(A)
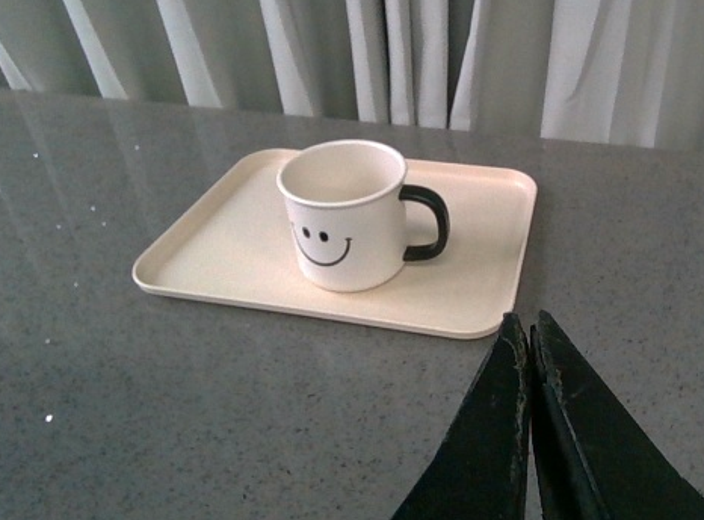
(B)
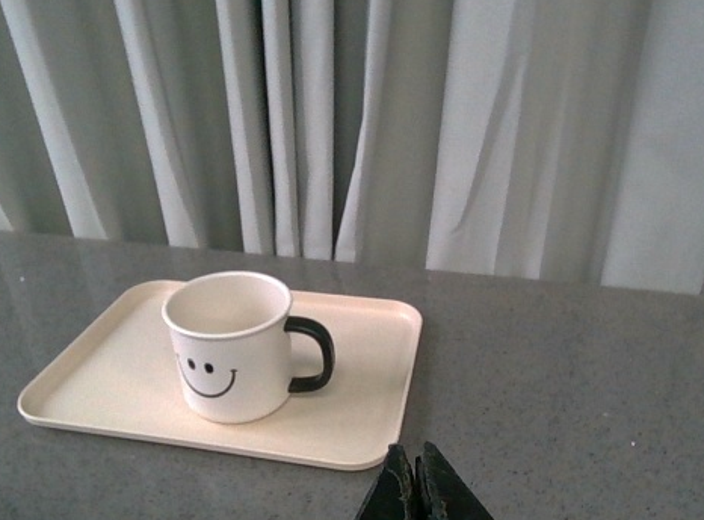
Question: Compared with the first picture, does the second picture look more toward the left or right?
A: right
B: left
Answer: A

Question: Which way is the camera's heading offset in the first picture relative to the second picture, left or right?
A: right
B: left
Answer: B

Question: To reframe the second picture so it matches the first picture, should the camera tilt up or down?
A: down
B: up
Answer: A

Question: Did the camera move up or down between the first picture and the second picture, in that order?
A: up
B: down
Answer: A

